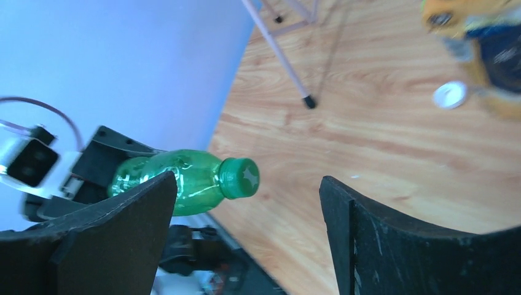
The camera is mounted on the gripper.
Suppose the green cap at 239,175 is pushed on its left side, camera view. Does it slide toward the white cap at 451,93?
Yes.
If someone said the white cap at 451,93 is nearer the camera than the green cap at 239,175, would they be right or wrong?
Wrong.
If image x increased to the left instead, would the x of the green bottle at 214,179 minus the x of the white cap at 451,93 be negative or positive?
Positive.
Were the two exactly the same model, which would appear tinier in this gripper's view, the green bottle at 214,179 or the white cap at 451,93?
The white cap.
